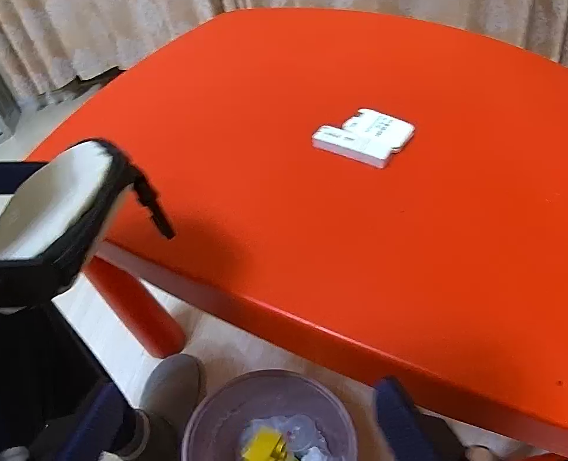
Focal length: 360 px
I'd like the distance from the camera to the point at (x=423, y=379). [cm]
15.7 cm
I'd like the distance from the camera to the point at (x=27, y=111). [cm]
176.1 cm
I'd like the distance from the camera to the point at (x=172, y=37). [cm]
124.0 cm
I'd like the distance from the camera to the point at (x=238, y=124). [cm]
30.6 cm
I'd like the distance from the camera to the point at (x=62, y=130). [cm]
37.3 cm
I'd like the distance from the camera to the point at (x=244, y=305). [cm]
19.5 cm
